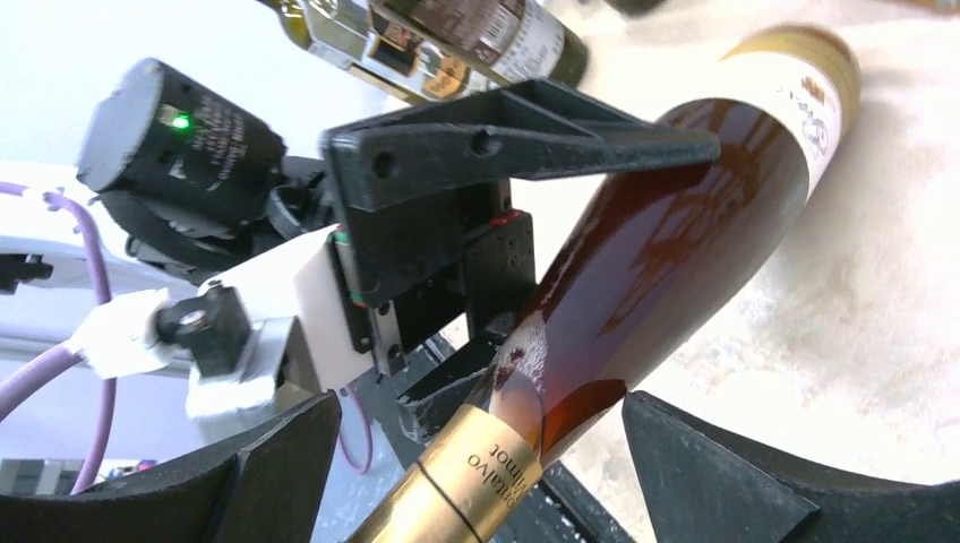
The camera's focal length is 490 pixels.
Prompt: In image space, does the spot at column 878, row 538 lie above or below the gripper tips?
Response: below

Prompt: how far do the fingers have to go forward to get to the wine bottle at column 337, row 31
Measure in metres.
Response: approximately 0.43 metres

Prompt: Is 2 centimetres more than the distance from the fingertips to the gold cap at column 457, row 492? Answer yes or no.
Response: no

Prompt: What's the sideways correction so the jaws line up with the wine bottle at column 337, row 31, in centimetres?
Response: 14 centimetres left

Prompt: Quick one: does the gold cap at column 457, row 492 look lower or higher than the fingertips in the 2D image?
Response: lower

